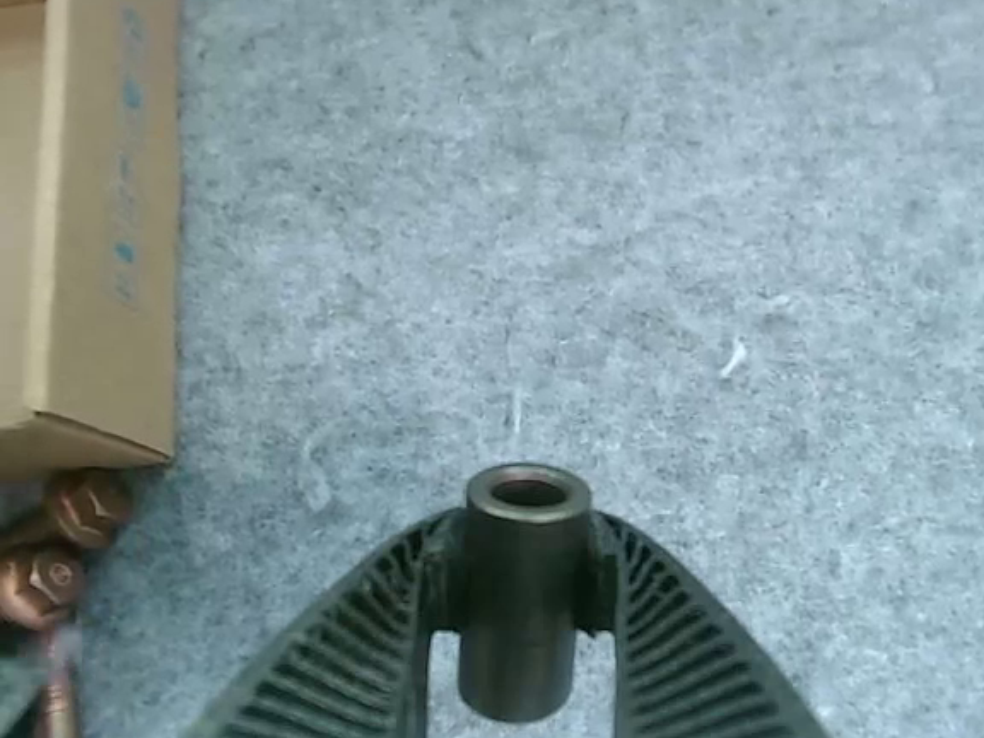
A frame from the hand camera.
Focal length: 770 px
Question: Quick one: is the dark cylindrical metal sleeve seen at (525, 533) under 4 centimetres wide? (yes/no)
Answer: Yes

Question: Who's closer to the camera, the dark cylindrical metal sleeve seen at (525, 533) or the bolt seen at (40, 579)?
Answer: The dark cylindrical metal sleeve

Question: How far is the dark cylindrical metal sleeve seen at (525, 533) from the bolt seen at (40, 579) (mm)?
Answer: 134 millimetres

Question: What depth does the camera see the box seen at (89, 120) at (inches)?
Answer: 6.9 inches

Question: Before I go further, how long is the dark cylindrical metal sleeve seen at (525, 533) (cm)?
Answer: 3.9 centimetres

